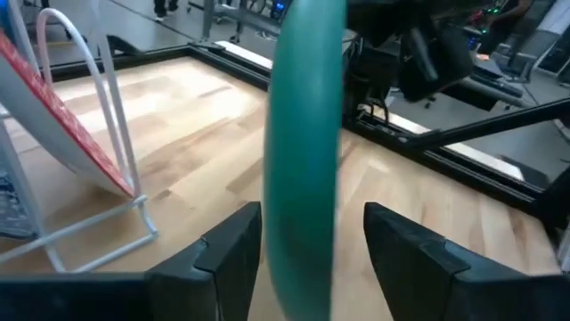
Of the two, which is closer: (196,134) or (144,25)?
(196,134)

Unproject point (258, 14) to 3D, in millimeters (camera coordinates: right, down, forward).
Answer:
(-358, -1835, 3556)

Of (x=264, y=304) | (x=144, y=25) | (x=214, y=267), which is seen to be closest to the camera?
(x=214, y=267)

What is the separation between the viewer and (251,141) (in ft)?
1.382

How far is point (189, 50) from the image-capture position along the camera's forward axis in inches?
24.42

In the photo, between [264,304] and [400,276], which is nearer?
[400,276]

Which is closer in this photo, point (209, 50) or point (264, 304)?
point (264, 304)

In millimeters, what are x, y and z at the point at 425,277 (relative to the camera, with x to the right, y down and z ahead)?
(32, 27, 67)

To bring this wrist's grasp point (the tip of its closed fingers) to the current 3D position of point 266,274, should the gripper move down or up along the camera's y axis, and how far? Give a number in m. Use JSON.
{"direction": "down", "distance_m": 0.080}

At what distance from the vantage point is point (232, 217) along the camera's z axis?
8.9cm

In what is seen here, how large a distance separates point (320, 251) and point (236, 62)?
616 millimetres

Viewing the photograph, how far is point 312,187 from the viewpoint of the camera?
0.088 meters

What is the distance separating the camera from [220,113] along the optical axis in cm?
46.3

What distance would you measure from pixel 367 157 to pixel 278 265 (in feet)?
1.289

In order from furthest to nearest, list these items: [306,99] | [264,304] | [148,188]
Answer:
[148,188] > [264,304] > [306,99]

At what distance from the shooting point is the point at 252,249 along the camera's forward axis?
0.289ft

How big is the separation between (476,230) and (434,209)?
0.061m

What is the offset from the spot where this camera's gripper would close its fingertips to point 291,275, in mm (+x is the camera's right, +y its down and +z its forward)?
(-9, 19, -12)

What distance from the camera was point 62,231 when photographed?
242 millimetres

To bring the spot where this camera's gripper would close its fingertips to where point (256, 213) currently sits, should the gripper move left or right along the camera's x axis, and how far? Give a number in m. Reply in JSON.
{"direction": "left", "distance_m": 0.020}

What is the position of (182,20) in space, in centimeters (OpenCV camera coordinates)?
(-135.7, -182.6, 368.5)

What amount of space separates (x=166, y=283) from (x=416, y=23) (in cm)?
26.3

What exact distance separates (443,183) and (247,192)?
12.88 inches

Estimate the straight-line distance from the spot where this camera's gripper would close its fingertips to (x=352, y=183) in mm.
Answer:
302

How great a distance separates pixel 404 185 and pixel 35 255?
16.92 inches

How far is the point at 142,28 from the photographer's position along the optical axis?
3.124m

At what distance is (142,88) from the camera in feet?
1.530
